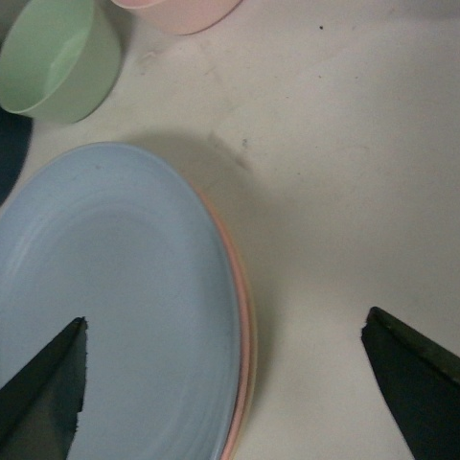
(1) How far off are the gripper fingertips from the blue plate at pixel column 107, row 240?
Solution: 17.1 centimetres
